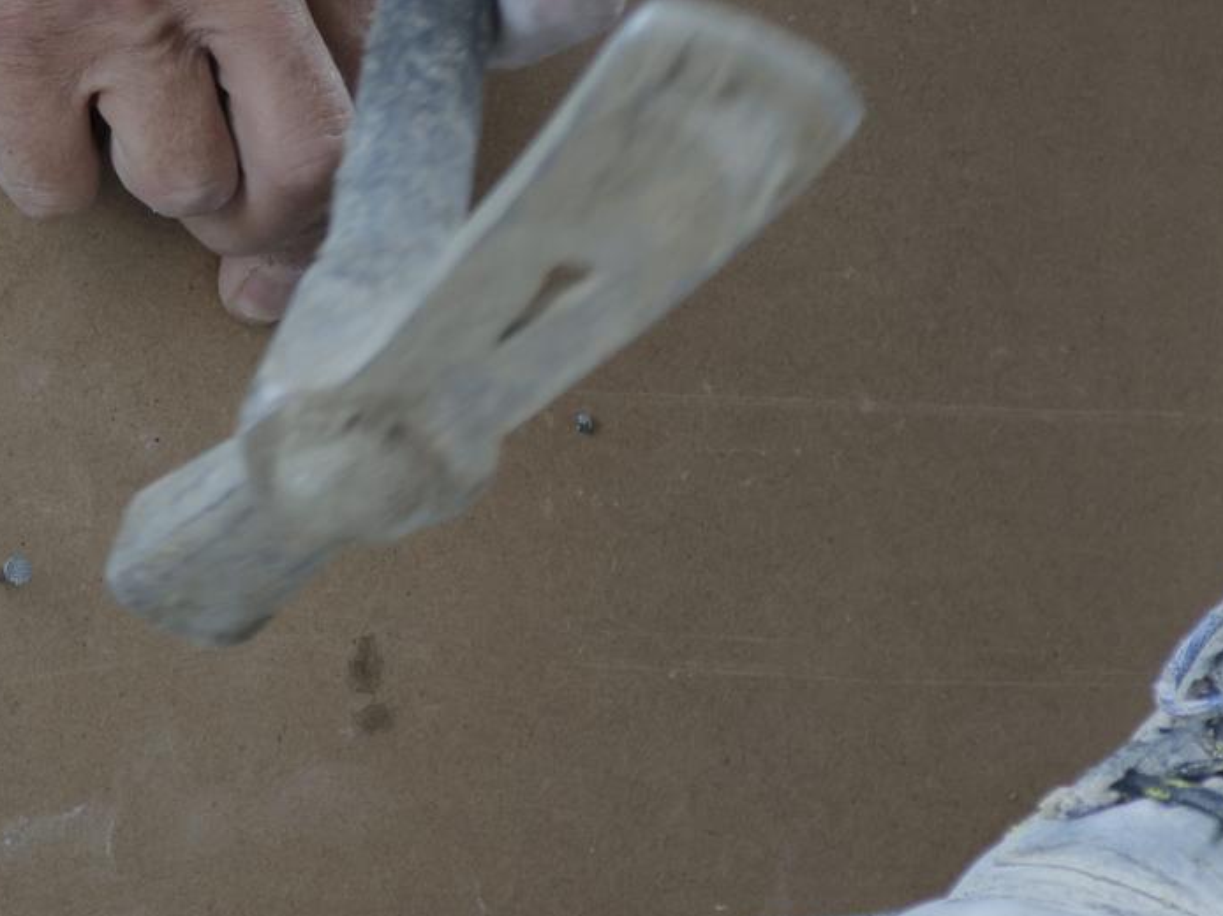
Which one is closer up, the wooden plank or the hammer? Answer: Pretty sure it's the hammer.
Distance, the hammer at pixel <480, 279> to the wooden plank at pixel <698, 490>? Answer: Looks like 23.3 centimetres.
